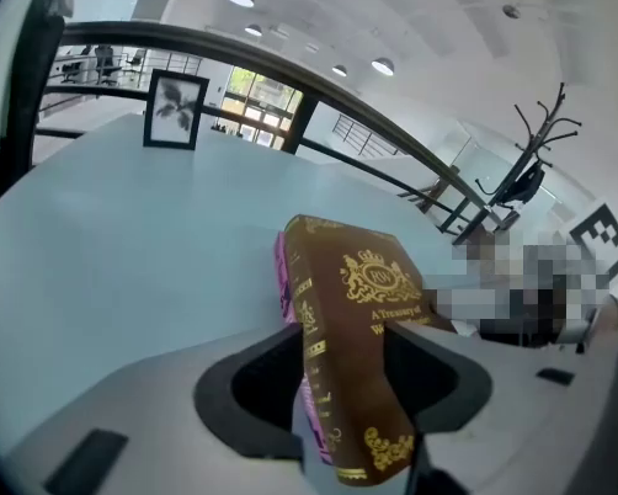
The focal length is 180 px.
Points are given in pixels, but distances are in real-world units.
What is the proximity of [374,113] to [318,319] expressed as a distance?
78.2 cm

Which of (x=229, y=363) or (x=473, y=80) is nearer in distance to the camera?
(x=229, y=363)

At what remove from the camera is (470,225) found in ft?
2.464

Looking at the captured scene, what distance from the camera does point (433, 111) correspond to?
277.3cm

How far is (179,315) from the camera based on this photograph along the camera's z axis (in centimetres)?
15.9

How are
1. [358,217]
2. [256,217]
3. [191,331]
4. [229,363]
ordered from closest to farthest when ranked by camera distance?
[229,363] < [191,331] < [256,217] < [358,217]

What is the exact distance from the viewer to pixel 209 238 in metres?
0.233

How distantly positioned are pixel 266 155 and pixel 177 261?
400mm

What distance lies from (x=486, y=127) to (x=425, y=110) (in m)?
1.608

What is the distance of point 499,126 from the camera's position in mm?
1616

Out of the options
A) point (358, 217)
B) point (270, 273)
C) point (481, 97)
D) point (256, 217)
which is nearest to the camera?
point (270, 273)

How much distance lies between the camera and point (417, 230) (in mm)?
574

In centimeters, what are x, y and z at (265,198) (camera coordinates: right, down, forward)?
(-8.3, -9.0, 34.2)

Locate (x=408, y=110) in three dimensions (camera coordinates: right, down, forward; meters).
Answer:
(2.270, -3.294, 3.318)

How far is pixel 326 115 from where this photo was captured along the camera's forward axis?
565.1 cm

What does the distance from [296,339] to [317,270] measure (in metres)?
0.068

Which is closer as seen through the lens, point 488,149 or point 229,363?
point 229,363

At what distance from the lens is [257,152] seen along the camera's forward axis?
19.01 inches

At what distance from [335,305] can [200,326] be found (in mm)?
127

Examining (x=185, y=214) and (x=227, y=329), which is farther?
(x=185, y=214)

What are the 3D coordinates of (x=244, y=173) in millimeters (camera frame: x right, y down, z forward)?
(-142, -156, 376)

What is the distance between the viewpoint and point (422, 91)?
9.126 feet

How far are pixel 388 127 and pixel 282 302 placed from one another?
795 millimetres
